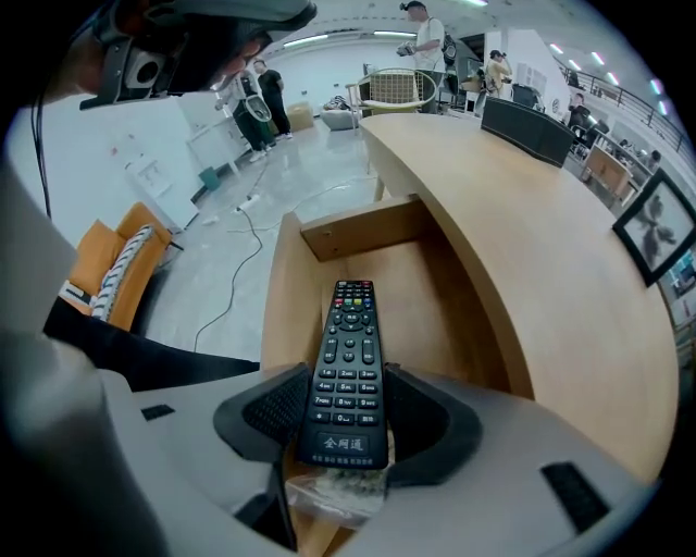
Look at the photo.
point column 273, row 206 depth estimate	0.98 m
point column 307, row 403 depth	0.08 m
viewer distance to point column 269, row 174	1.35 m
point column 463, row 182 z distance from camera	0.11 m
